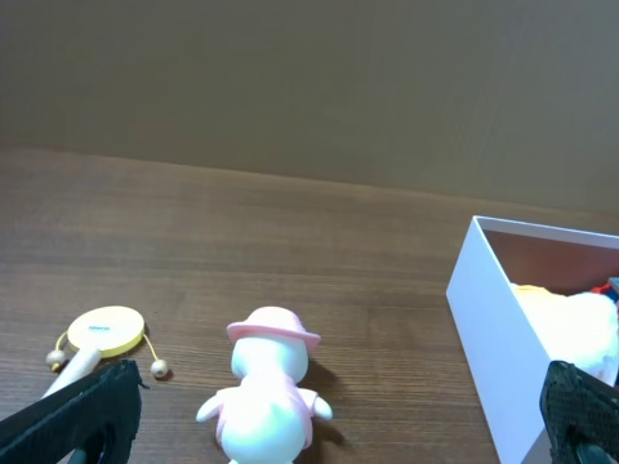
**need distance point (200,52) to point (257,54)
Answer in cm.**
Around 7.1 centimeters, point to point.

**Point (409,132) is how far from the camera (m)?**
Around 0.582 meters.

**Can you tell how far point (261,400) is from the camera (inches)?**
Estimated at 9.5 inches.

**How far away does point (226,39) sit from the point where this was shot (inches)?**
Close to 20.8 inches.

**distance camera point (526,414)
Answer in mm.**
It's about 236 millimeters away.

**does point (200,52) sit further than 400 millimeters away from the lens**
Yes

